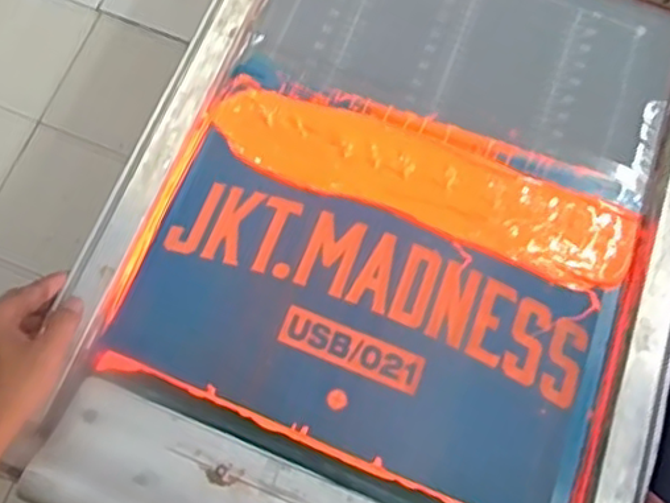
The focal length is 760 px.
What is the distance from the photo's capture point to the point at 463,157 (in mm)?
688

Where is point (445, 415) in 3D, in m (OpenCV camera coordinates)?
(0.086, 0.130, 0.617)

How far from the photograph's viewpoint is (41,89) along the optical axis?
1.539 meters

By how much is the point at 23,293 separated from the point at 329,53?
1.180 feet

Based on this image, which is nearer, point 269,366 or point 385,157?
point 269,366

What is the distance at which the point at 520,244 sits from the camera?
0.659 metres

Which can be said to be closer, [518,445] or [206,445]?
[206,445]

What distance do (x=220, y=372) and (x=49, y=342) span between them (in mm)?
142

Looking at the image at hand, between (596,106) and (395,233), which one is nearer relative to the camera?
(395,233)

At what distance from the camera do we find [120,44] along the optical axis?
5.258 ft

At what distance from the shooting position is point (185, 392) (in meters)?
0.577

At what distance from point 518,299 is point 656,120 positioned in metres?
0.221

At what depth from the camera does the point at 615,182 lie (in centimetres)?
69.3

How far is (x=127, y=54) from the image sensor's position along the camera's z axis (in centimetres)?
159.4

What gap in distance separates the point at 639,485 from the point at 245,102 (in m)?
0.443

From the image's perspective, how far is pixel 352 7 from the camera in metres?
0.744

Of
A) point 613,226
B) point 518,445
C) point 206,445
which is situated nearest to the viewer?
point 206,445

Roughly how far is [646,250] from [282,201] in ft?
1.006

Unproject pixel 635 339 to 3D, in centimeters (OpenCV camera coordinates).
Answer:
(23.4, 6.9, 62.3)

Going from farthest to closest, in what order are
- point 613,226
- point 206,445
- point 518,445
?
point 613,226 > point 518,445 > point 206,445

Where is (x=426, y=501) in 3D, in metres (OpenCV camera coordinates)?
(0.066, 0.184, 0.574)

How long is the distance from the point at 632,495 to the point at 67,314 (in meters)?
0.434

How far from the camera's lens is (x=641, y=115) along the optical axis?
725 mm
